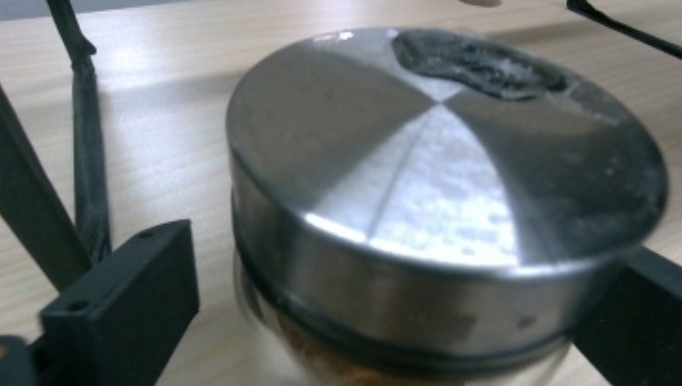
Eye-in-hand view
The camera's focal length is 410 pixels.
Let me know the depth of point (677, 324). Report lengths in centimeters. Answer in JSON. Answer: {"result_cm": 6.5}
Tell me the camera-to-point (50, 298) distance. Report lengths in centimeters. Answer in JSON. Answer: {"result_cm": 13.1}
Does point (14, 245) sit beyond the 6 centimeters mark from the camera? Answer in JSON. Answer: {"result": true}
